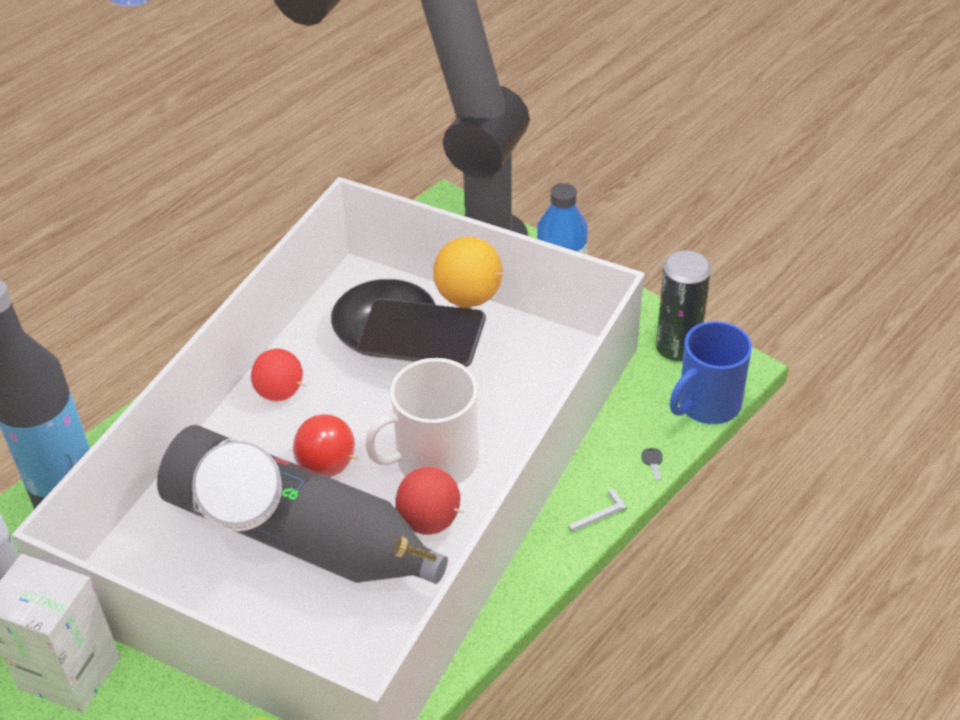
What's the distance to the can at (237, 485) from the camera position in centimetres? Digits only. 133
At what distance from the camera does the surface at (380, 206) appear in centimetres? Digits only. 165
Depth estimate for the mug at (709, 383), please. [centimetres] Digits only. 149
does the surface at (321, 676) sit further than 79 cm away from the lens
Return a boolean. True
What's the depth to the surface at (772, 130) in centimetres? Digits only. 297
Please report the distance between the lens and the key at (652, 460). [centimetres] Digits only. 149
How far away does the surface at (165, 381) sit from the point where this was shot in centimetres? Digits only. 144
